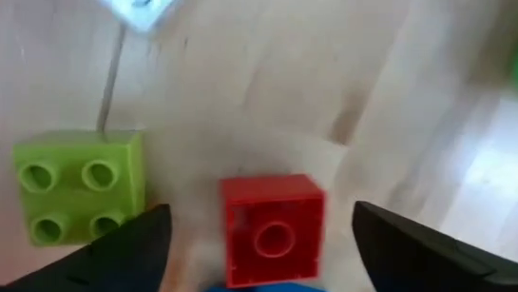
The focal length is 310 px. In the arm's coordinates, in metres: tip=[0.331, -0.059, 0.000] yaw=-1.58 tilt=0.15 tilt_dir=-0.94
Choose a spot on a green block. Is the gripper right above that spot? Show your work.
Green block: pixel (80, 168)
Spot straight below the gripper: (269, 220)
Gap right in the picture: about -0.057 m
Gap up in the picture: about 0.023 m
Picture right, in the arm's axes = (cos(yaw), sin(yaw)) = (cos(-1.58), sin(-1.58)) = (-0.009, -1.000)
Picture up, in the arm's axes = (-sin(yaw), cos(yaw)) = (1.000, -0.009)
Move = gap right * picture right + gap up * picture up = -0.057 * (-0.009, -1.000) + 0.023 * (1.000, -0.009) = (0.024, 0.057) m
New position = tip + move = (0.331, -0.059) + (0.024, 0.057) = (0.355, -0.002) m
Distance to move = sqrt(0.024^2 + 0.057^2) = 0.062 m
Lined up (within 0.02 m)? 0.062 >= 0.02, so no
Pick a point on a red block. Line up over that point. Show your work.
Red block: pixel (274, 204)
Spot straight below the gripper: (269, 220)
Gap right in the picture: about 0.000 m
Gap up in the picture: about 0.010 m
Picture right, in the arm's axes = (cos(yaw), sin(yaw)) = (cos(-1.58), sin(-1.58)) = (-0.009, -1.000)
Picture up, in the arm's axes = (-sin(yaw), cos(yaw)) = (1.000, -0.009)
Move = gap right * picture right + gap up * picture up = 0.000 * (-0.009, -1.000) + 0.010 * (1.000, -0.009) = (0.010, 0.000) m
New position = tip + move = (0.331, -0.059) + (0.010, 0.000) = (0.341, -0.059) m
Distance to move = sqrt(0.010^2 + 0.000^2) = 0.010 m
Lined up before moving (within 0.02 m)? 0.010 < 0.02, so yes
